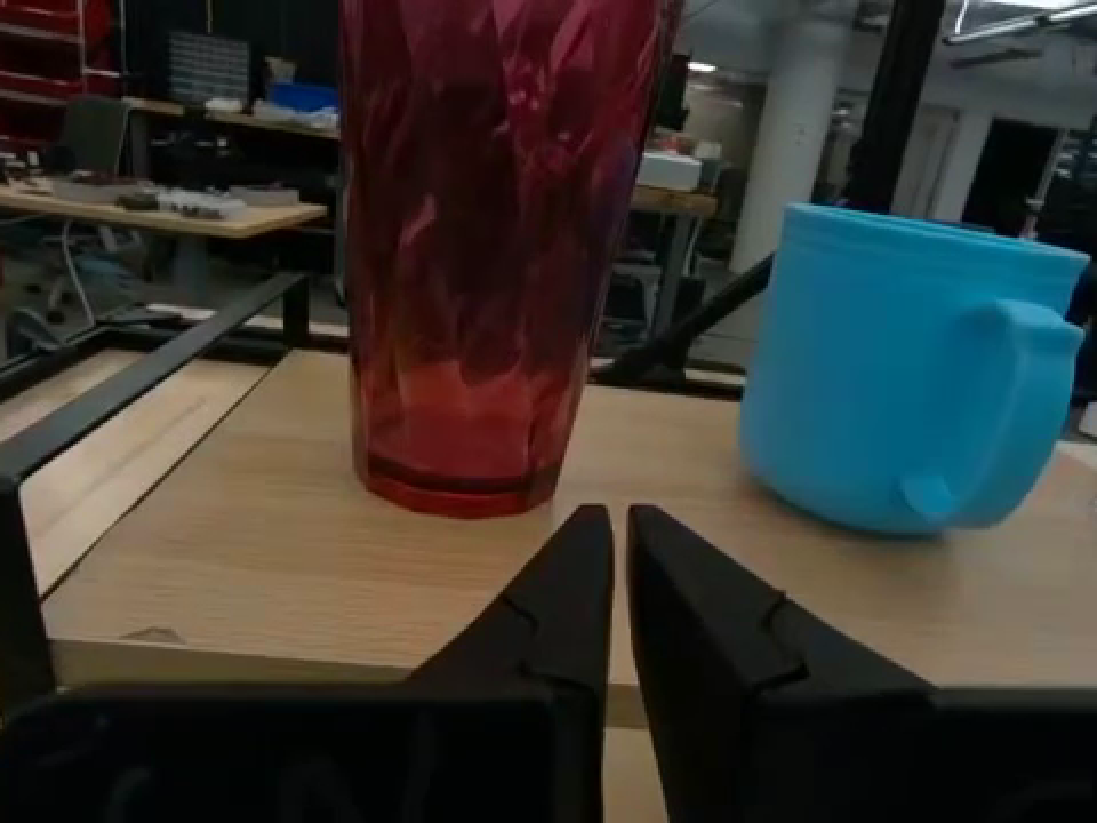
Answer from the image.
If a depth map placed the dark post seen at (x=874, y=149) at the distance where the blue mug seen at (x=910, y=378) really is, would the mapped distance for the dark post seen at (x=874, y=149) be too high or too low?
Too low.

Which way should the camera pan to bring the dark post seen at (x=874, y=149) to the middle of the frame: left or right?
Right.

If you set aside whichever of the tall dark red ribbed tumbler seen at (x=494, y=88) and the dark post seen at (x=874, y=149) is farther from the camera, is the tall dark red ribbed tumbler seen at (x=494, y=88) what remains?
Yes.

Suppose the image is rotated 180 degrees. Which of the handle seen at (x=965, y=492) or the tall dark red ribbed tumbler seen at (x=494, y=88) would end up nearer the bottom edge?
The tall dark red ribbed tumbler.

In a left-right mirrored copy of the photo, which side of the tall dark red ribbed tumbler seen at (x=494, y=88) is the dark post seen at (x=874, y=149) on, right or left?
Left.

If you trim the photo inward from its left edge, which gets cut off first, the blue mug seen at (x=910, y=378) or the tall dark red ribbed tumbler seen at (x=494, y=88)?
The tall dark red ribbed tumbler.

